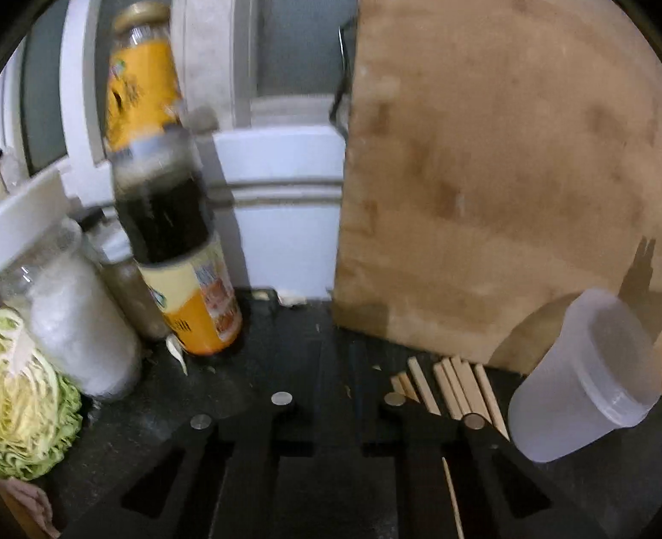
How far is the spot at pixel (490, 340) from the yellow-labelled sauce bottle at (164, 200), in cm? roughly 23.0 cm
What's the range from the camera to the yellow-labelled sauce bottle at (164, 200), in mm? roughly 108 mm
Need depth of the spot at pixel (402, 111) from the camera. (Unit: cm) roughly 12.6 cm
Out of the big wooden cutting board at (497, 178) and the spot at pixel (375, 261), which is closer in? the big wooden cutting board at (497, 178)
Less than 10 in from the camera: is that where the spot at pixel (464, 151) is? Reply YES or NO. YES
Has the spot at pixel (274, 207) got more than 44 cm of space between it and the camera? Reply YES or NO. NO
